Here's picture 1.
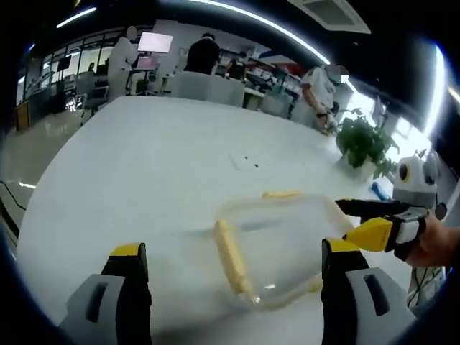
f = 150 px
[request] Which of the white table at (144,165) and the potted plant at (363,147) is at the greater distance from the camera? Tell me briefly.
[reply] the potted plant
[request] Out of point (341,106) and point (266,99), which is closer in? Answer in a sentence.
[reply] It looks like point (266,99) is nearer.
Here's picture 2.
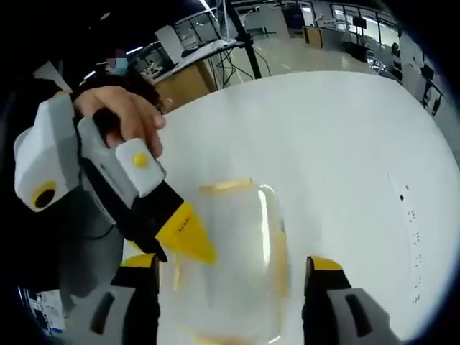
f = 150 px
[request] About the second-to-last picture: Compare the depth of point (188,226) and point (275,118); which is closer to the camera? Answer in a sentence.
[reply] That would be point (188,226).
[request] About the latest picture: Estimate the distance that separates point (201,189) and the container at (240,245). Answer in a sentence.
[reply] That's roughly 12.5 cm.
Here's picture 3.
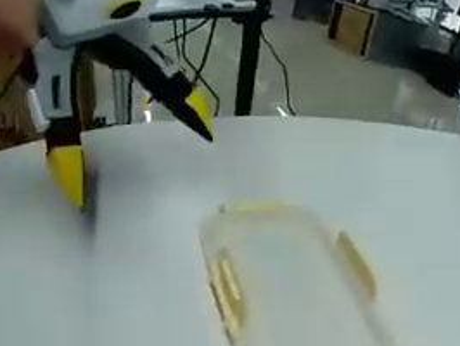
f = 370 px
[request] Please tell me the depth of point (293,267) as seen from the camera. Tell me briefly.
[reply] 27.4 cm or so.
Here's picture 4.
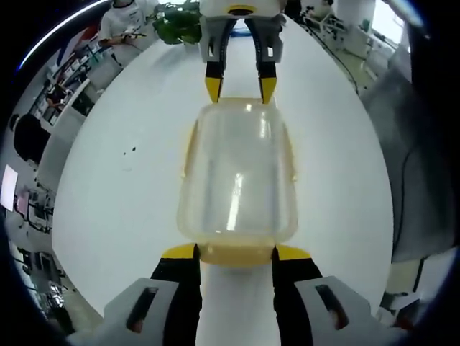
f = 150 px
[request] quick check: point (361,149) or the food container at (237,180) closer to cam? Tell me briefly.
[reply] Should be the food container at (237,180).
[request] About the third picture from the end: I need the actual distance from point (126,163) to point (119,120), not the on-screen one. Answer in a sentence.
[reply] My estimate is 3.3 cm.
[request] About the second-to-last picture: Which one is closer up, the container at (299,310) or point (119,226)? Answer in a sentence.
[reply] I'd say the container at (299,310).
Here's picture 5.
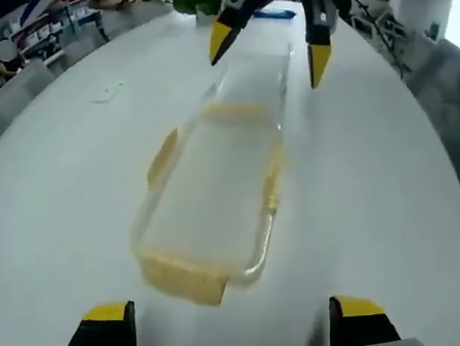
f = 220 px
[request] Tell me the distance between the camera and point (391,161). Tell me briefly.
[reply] About 20.1 cm from the camera.
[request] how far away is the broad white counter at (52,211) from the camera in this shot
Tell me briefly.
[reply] About 19.5 cm from the camera.
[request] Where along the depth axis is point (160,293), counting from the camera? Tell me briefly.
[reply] Close to 13.7 cm.
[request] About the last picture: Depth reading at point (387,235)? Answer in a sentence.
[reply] It's 14.8 cm away.
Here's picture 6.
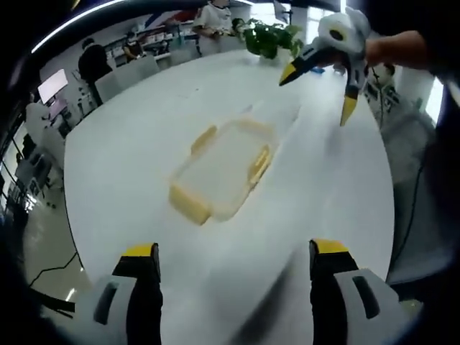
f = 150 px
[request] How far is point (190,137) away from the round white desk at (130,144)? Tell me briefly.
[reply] 14.9 cm
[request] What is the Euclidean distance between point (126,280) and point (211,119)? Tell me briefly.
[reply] ~32.7 cm
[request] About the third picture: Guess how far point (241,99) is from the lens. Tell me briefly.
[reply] Close to 78.8 cm.
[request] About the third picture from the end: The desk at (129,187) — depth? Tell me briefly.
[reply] 26.9 cm, roughly.
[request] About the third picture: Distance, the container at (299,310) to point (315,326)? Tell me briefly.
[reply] 1.6 cm or so.
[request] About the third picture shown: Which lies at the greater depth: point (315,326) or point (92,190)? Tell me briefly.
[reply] Point (92,190), I'd say.
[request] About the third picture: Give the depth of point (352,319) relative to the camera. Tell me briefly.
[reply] Looks like 23.5 cm.
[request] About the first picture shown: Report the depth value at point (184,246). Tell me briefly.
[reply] Maybe 16.0 cm.
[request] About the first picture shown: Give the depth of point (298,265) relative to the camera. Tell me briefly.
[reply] About 16.8 cm.
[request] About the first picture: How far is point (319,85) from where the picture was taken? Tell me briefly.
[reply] Roughly 111.7 cm.
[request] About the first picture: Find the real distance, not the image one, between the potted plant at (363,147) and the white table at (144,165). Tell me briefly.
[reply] Approximately 75.5 cm.
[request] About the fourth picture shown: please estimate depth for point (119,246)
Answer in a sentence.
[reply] Point (119,246) sits about 22.2 cm away.
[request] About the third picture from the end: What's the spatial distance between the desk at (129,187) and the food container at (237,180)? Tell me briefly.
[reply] About 23.9 cm, straight-line.
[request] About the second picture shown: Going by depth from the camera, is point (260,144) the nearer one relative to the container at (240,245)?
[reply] Nope
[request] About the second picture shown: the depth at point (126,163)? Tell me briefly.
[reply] 6.5 cm, roughly.
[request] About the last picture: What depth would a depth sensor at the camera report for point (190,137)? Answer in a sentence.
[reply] It's about 27.6 cm away.
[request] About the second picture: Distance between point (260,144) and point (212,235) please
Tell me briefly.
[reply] Somewhere around 18.7 cm.
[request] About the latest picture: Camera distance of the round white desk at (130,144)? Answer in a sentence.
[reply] It's roughly 27.7 cm from the lens.
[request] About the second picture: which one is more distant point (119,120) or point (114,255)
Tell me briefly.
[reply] Farther: point (114,255)
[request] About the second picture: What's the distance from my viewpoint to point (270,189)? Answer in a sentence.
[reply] The depth is 23.4 cm.
